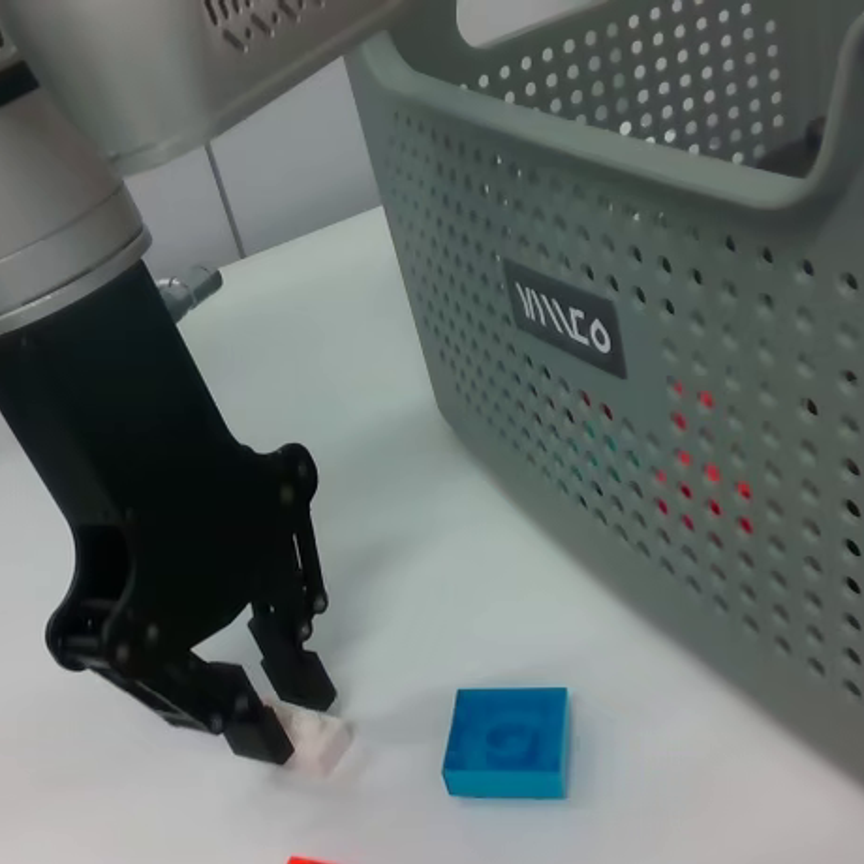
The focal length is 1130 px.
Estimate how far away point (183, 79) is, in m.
0.22
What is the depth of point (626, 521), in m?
0.32
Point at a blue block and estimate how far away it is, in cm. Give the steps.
Position in the image: (509, 733)
Edge pixels: (449, 742), (568, 742)
Span in the image = 568 - 449 = 119 px
Real span: about 3.2 cm
Depth = focal length * real span / span in the image = 1130 * 3.2 / 119 = 30.4 cm
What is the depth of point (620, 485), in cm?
31.1
